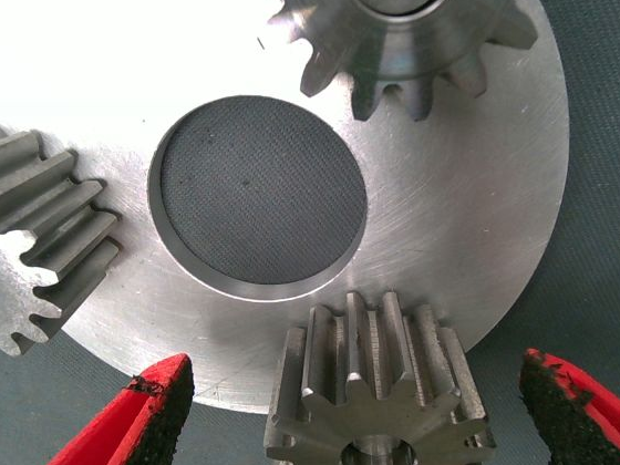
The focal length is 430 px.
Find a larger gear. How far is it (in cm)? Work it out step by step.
Pixel: (378, 417)
Edges: (266, 449), (470, 374)
Span in the image = √((470 - 266)² + (449 - 374)²) = 217 px
True span ≈ 4.6 cm
Depth = focal length × true span / span in the image = 430 × 4.6 / 217 = 9.1 cm
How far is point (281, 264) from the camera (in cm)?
10.9
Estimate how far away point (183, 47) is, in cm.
8.0
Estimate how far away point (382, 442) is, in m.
0.092
